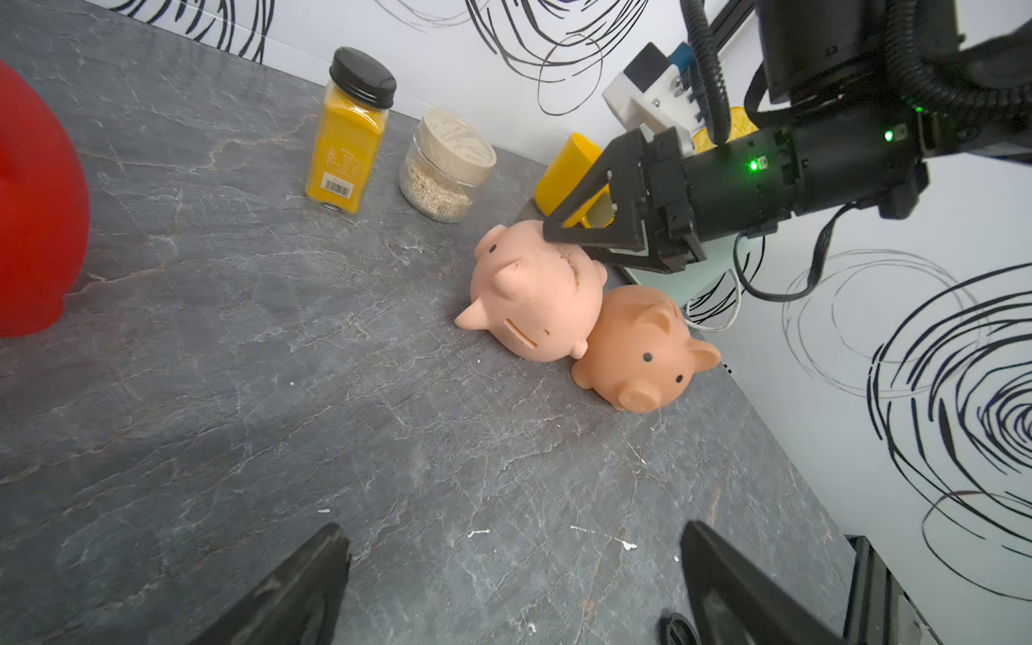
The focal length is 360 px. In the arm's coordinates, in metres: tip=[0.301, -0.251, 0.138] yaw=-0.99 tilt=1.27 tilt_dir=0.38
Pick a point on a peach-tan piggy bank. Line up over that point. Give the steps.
Peach-tan piggy bank: pixel (535, 287)
Spot straight below the gripper: (363, 600)
Gap right in the image ≈ 0.056 m
Gap up in the image ≈ 0.174 m
Image right, in the arm's axes = (cos(yaw), sin(yaw)) = (cos(-0.99), sin(-0.99)) = (0.549, -0.836)
Image up, in the arm's axes = (-sin(yaw), cos(yaw)) = (0.836, 0.549)
Move = gap right * image right + gap up * image up = 0.056 * (0.549, -0.836) + 0.174 * (0.836, 0.549) = (0.176, 0.049) m
New position = tip + move = (0.301, -0.251) + (0.176, 0.049) = (0.477, -0.202) m
Length of the move = sqrt(0.176^2 + 0.049^2) = 0.183 m
Lined up before the move (within 0.02 m)? 0.183 >= 0.02, so no
